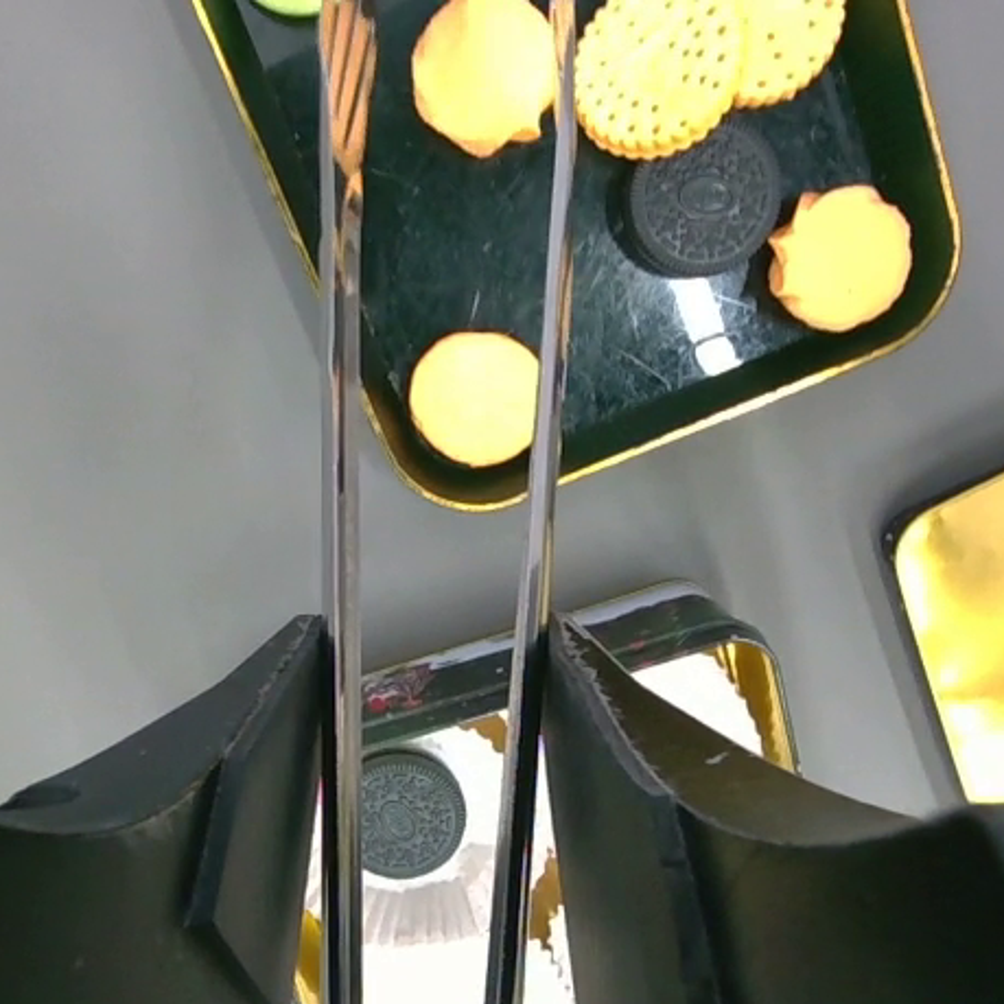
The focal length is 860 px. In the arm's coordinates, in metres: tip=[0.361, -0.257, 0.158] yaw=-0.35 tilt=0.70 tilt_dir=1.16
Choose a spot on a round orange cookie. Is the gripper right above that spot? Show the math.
Round orange cookie: pixel (841, 267)
Going straight down, the gripper lands at: (418, 512)
Offset right in the image ≈ 0.127 m
Offset up in the image ≈ 0.076 m
Image right, in the arm's axes = (cos(yaw), sin(yaw)) = (cos(-0.35), sin(-0.35)) = (0.939, -0.343)
Image up, in the arm's axes = (-sin(yaw), cos(yaw)) = (0.343, 0.939)
Move = offset right × image right + offset up × image up = 0.127 × (0.939, -0.343) + 0.076 × (0.343, 0.939) = (0.145, 0.028) m
Target = tip + move = (0.361, -0.257) + (0.145, 0.028) = (0.506, -0.229) m
Distance to move = √(0.145² + 0.028²) = 0.148 m
Lined up (within 0.02 m)? 0.148 ≥ 0.02, so no
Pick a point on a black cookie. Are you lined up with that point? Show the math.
Black cookie: pixel (701, 206)
Going straight down, the gripper lands at: (418, 512)
Offset right in the image ≈ 0.084 m
Offset up in the image ≈ 0.093 m
Image right, in the arm's axes = (cos(yaw), sin(yaw)) = (cos(-0.35), sin(-0.35)) = (0.939, -0.343)
Image up, in the arm's axes = (-sin(yaw), cos(yaw)) = (0.343, 0.939)
Move = offset right × image right + offset up × image up = 0.084 × (0.939, -0.343) + 0.093 × (0.343, 0.939) = (0.111, 0.059) m
Target = tip + move = (0.361, -0.257) + (0.111, 0.059) = (0.472, -0.198) m
Distance to move = √(0.111² + 0.059²) = 0.126 m
Lined up (within 0.02 m)? 0.126 ≥ 0.02, so no
